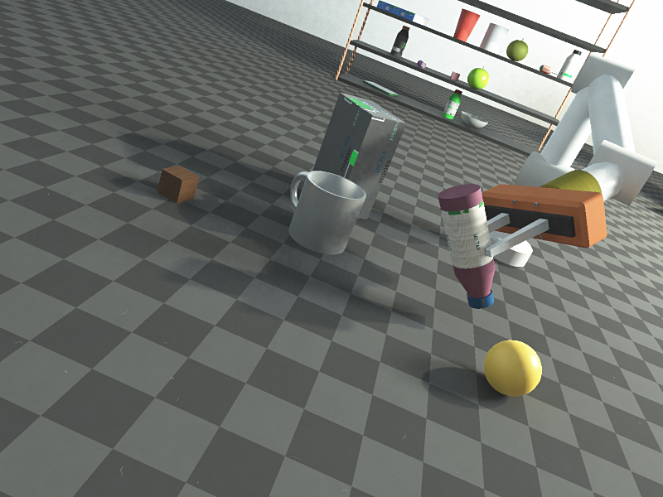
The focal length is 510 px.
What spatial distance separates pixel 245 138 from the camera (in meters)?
0.995

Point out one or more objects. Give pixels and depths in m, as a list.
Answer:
- bottle [468, 242]: 0.568 m
- mug [325, 211]: 0.651 m
- box [360, 145]: 0.756 m
- ball [512, 368]: 0.507 m

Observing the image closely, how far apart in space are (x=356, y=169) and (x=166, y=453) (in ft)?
1.715

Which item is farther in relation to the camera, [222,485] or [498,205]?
[498,205]

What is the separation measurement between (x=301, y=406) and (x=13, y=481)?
8.01 inches

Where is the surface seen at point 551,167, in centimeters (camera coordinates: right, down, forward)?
(35.0, -12.8, 81.7)

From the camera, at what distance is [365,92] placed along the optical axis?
80.38 inches

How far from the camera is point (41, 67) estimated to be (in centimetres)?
94.9

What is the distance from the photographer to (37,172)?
0.609m

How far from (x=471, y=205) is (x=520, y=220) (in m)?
0.115

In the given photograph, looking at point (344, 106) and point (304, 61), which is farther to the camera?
point (304, 61)

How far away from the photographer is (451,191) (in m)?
0.578

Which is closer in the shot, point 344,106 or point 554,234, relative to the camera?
point 554,234

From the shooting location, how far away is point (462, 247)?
57.3cm

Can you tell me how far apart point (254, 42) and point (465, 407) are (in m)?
2.035

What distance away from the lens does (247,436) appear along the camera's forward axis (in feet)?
1.239

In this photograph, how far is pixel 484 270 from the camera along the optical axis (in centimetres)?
58.0

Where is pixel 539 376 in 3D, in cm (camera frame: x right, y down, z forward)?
(20.8, 12.8, 51.4)
